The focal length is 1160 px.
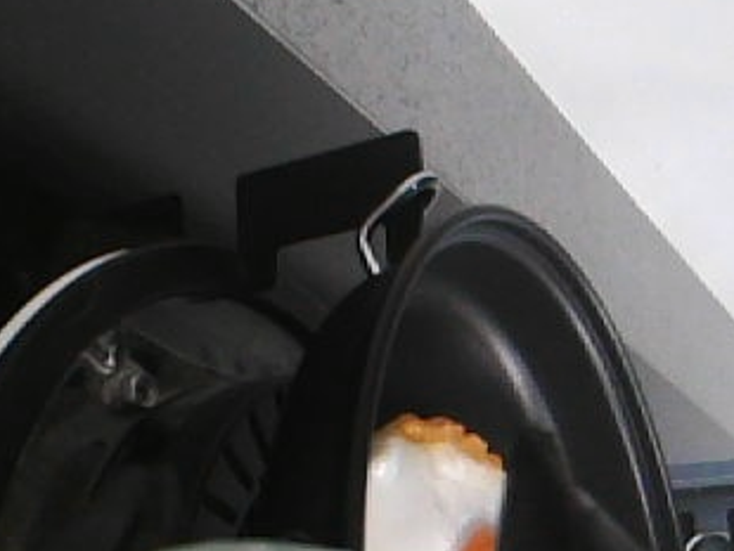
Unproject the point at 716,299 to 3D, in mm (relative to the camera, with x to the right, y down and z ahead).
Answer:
(242, 16, 804)

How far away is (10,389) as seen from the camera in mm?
219

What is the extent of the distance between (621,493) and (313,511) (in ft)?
0.49

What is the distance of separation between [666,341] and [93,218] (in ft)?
1.55

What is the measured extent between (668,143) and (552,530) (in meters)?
0.52

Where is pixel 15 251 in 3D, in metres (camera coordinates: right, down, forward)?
(-0.074, -0.005, 0.246)

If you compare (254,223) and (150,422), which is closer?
(150,422)

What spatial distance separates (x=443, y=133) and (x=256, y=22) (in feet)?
0.42

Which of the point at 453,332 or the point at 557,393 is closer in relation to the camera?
the point at 453,332

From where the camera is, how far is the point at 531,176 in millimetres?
533

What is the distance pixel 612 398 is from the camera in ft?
0.96

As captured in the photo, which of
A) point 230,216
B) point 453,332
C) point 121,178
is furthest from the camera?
point 230,216

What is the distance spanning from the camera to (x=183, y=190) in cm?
30.1

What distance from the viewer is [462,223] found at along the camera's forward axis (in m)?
0.23

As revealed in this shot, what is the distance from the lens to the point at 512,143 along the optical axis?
0.52m

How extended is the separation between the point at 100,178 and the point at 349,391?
0.399 feet

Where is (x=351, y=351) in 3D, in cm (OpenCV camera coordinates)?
(-0.2, 1.2, 18.5)

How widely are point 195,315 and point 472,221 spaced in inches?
2.95

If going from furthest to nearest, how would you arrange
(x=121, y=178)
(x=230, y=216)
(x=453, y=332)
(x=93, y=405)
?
1. (x=230, y=216)
2. (x=121, y=178)
3. (x=453, y=332)
4. (x=93, y=405)

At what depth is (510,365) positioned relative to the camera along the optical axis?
0.28 meters

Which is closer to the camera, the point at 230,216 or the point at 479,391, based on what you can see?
the point at 479,391

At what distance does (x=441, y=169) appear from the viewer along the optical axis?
17.68 inches

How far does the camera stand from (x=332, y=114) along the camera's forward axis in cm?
37.8
